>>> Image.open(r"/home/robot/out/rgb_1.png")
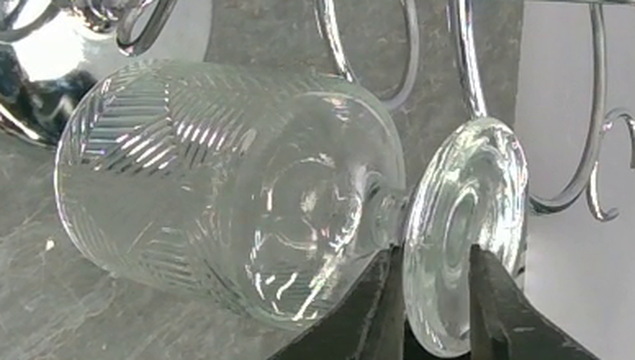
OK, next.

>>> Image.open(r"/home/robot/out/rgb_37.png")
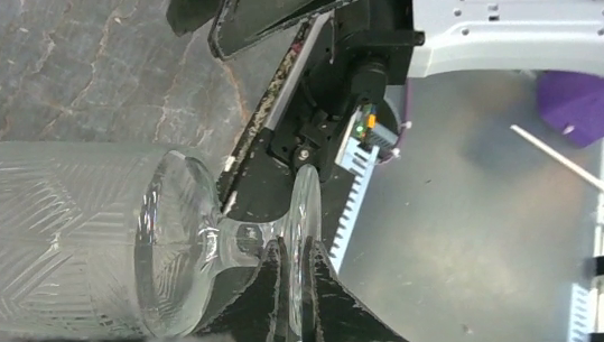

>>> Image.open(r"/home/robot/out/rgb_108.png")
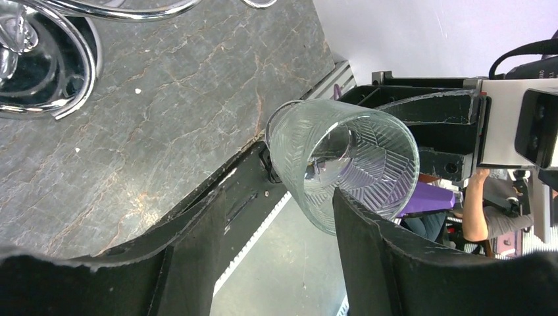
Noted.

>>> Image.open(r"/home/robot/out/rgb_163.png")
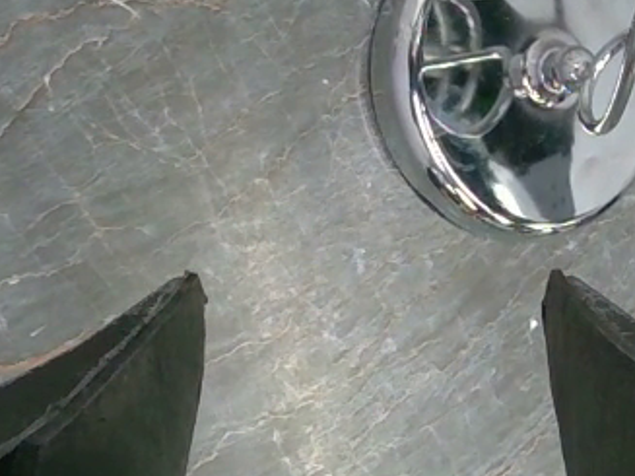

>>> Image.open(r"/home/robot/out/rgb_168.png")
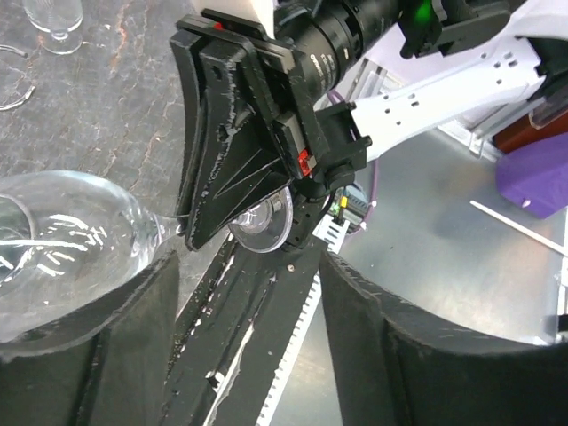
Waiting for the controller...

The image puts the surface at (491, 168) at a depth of 72.1 centimetres.
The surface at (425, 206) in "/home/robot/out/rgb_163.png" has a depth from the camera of 35.6 centimetres.
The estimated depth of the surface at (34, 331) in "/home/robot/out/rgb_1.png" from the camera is 35.9 centimetres.
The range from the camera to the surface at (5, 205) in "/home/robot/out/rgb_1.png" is 33.9 centimetres.
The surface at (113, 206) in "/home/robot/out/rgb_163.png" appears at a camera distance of 30.7 centimetres.
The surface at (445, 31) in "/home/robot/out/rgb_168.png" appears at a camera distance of 24.0 centimetres.
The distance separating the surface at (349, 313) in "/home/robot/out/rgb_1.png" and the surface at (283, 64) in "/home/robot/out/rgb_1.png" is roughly 37.4 centimetres.
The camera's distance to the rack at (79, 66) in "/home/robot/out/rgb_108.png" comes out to 29.5 centimetres.
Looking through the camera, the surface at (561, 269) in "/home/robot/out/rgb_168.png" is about 68.3 centimetres away.
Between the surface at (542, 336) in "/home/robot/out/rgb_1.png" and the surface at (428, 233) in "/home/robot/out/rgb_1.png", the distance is 5.5 centimetres.
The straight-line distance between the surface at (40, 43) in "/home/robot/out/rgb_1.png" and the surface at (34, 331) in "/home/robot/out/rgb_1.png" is 13.5 centimetres.
